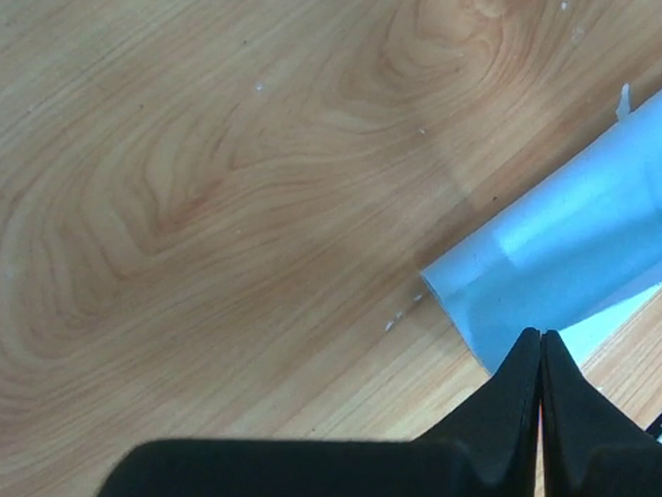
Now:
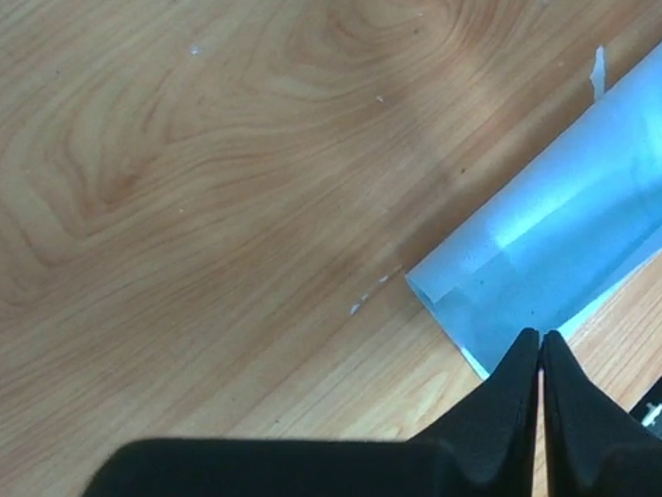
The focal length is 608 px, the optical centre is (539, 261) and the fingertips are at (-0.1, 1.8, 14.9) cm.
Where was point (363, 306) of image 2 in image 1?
[398, 323]
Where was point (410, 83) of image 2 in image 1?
[449, 117]
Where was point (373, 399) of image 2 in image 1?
[403, 411]
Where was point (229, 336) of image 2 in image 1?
[274, 348]
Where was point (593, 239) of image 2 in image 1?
[605, 254]
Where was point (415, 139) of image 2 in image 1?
[452, 168]
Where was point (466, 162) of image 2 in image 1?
[497, 190]
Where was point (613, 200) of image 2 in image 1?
[627, 220]
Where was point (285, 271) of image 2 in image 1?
[328, 288]
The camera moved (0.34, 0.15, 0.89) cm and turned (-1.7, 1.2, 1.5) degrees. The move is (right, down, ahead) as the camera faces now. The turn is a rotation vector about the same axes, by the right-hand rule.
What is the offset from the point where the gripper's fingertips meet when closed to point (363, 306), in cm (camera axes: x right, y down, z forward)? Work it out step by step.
Match in image 1: (398, 323)
Lens distortion: small
Corrected for the turn = (398, 323) rotated by (1.7, -1.2, -1.5) degrees = (386, 309)
Disparity in x = 386 - 363 = 23 px
Pixels from centre = 386 - 539 = -153 px
Depth = (focal length · move right - pixels from centre · move ahead) / disparity = (608 · 0.34 - (-153) · 0.89) / 23 = (206.72 - (-136.17)) / 23 = 342.89 / 23 = 14.9 cm
Right of the camera = (x - centre x) · depth / focal length = (363 - 539) · 14.9 / 608 = -4.3 cm
Down from the camera = (y - centre y) · depth / focal length = (306 - 261) · 14.9 / 608 = 1.1 cm
From the fingertips = (right, down, depth) - fingertips = (-4.3, 1.1, 14.9) - (-0.1, 1.8, 14.9) = (-4.2, -0.7, 0.0) cm
Is that point where the fingertips would close? maybe
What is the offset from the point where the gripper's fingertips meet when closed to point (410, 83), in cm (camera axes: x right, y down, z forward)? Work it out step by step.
Match in image 1: (449, 117)
Lens distortion: small, but the point shifts too little to triangulate reliably
Estimated depth ≈ 13.3 cm
Right of the camera = (x - centre x) · depth / focal length = (410 - 539) · 13.3 / 608 = -2.8 cm
Down from the camera = (y - centre y) · depth / focal length = (83 - 261) · 13.3 / 608 = -3.9 cm
From the fingertips = (right, down, depth) - fingertips = (-2.8, -3.9, 13.3) - (-0.1, 1.8, 14.9) = (-2.7, -5.7, -1.6) cm
Is that point where the fingertips would close? no
